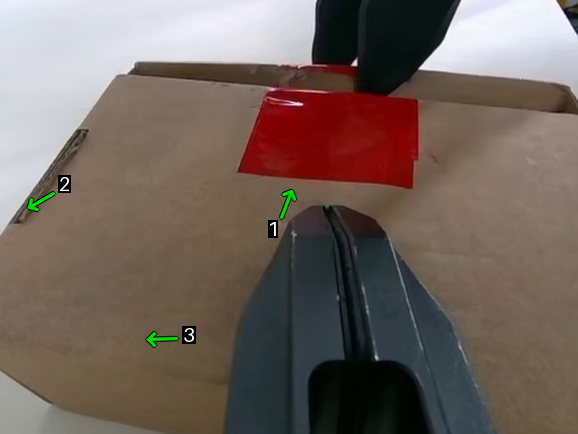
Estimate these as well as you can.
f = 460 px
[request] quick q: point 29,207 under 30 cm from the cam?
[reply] Yes.
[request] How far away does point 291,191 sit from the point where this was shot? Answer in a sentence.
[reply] The z-distance from the camera to point 291,191 is 11.3 cm.
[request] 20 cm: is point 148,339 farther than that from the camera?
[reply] No.
